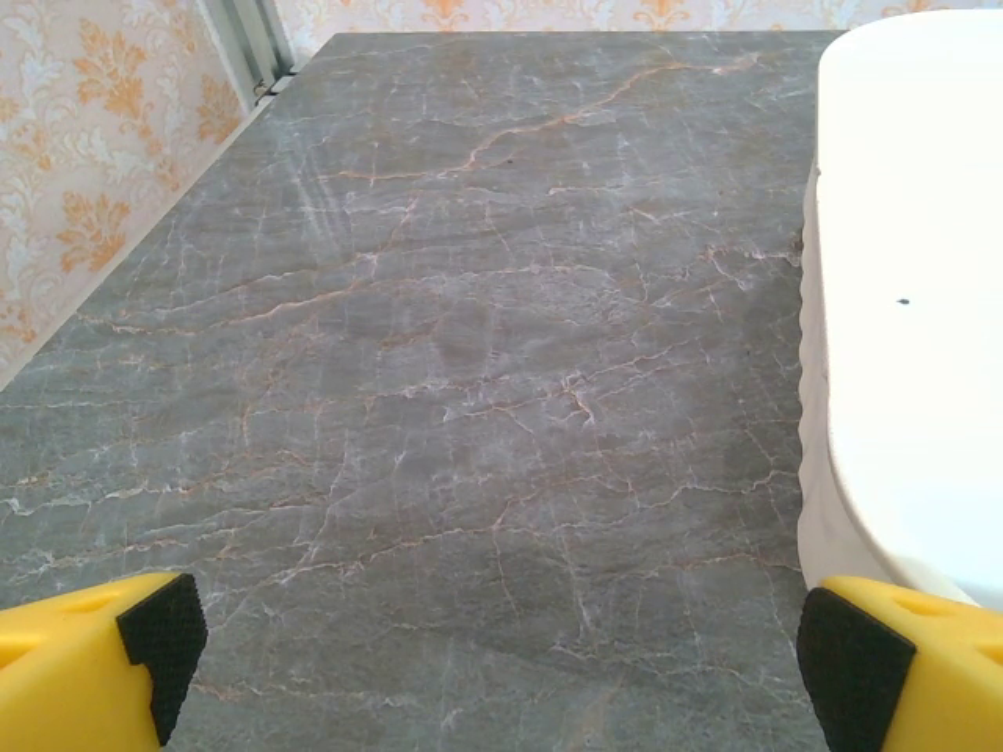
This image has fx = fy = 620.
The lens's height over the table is 7 inches.
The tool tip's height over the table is 3 inches.
